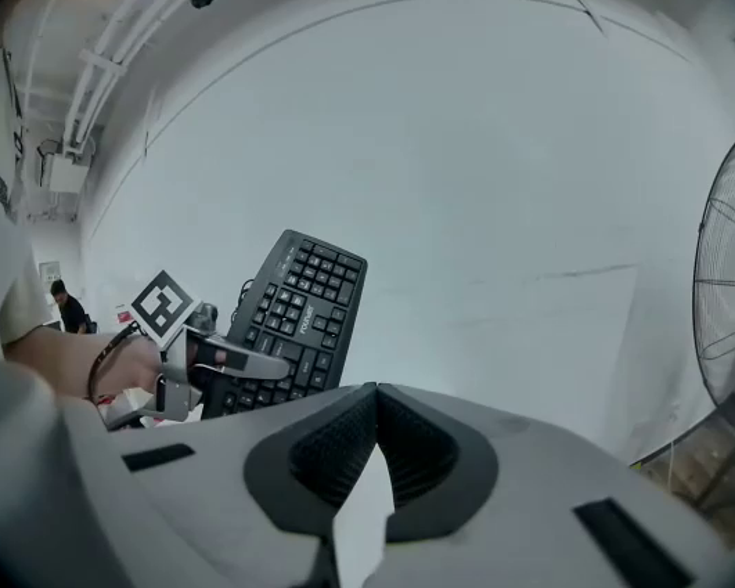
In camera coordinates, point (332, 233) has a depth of 591 millimeters.
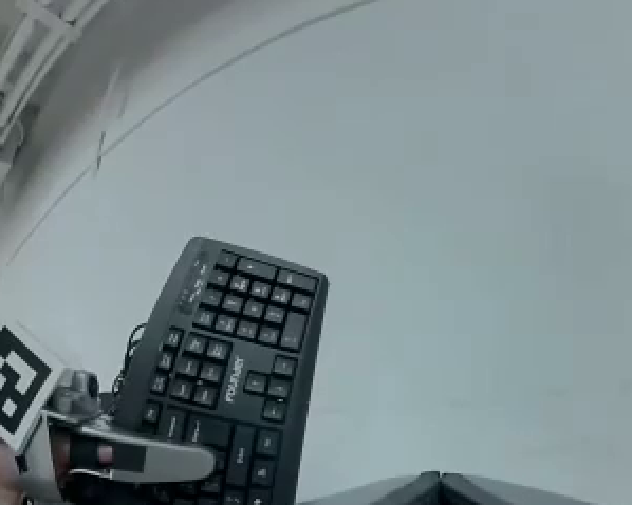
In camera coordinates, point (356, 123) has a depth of 793 millimeters.
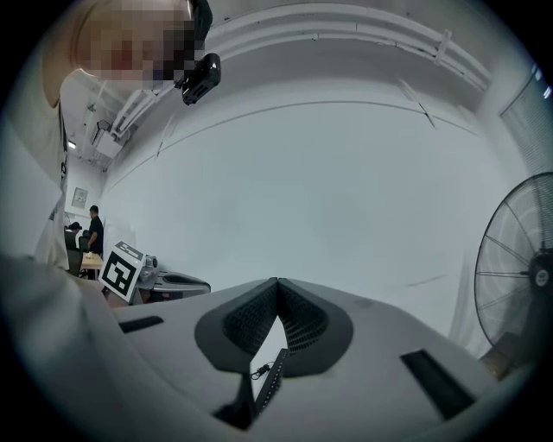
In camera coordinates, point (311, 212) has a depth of 579 millimeters.
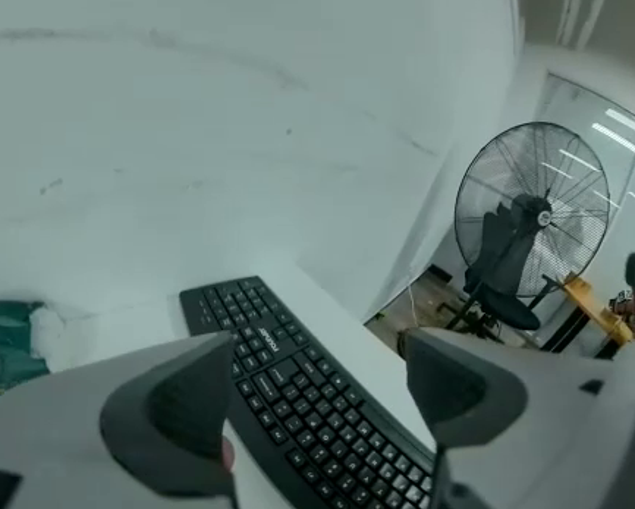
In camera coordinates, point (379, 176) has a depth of 520 millimeters.
